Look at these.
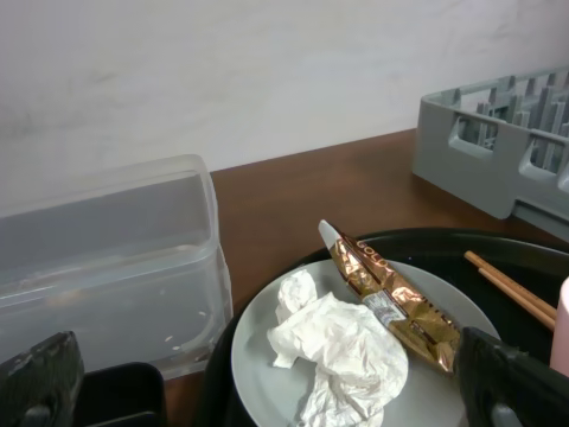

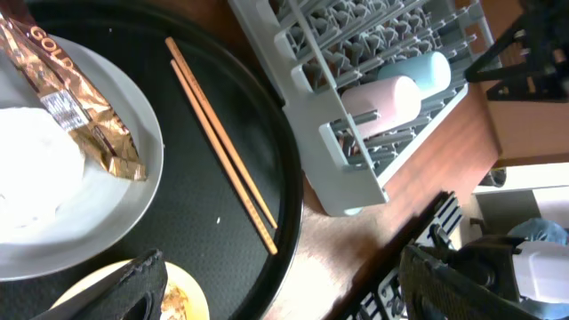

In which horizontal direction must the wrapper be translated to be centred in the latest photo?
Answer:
right
